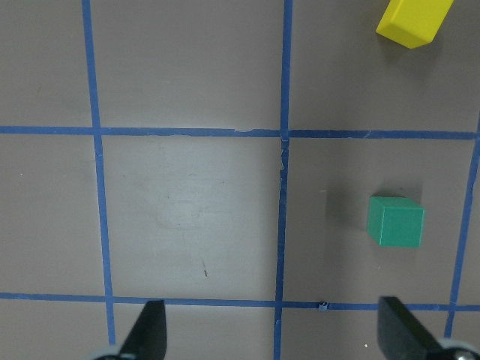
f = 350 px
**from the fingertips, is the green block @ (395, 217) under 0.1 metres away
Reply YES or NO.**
NO

